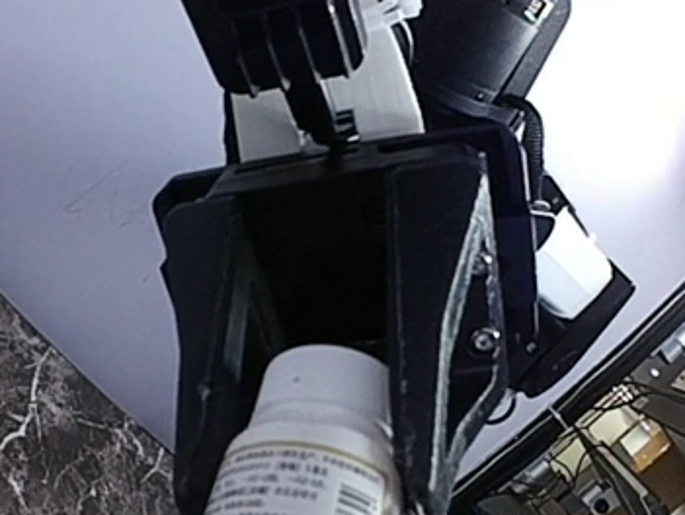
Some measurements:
> Looking at this photo, what's the depth of the surface at 246,389? Answer in m.
The range from the camera to the surface at 246,389 is 0.135 meters.
> depth of the surface at 125,375
Answer in m.
Relative to the camera, the surface at 125,375 sits at a depth of 0.765 meters.
> Check: the surface at 108,459 nearer than 0.8 meters to camera?
yes
